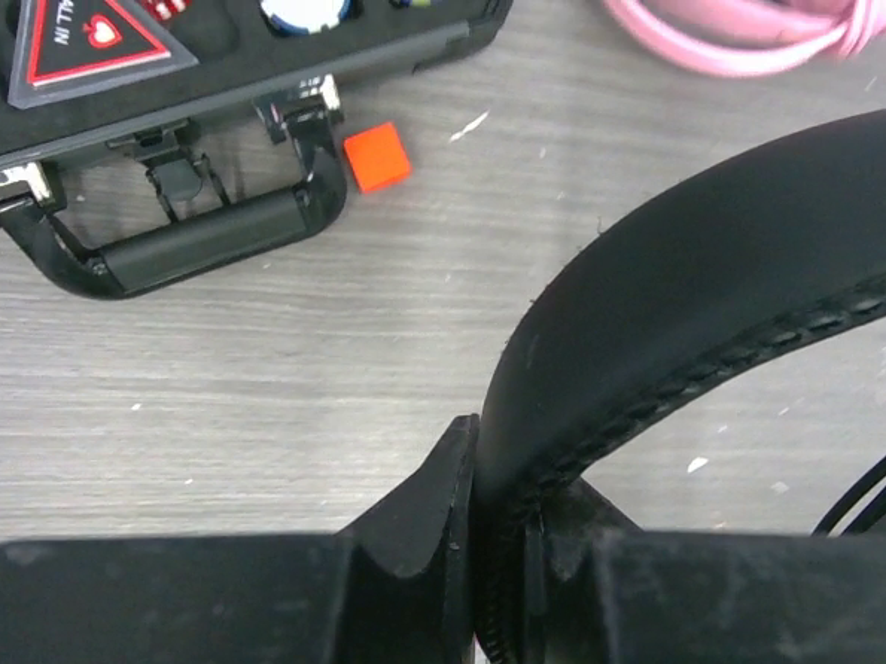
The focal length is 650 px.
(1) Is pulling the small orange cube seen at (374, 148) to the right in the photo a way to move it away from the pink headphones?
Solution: no
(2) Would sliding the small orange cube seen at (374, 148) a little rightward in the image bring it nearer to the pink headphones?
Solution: yes
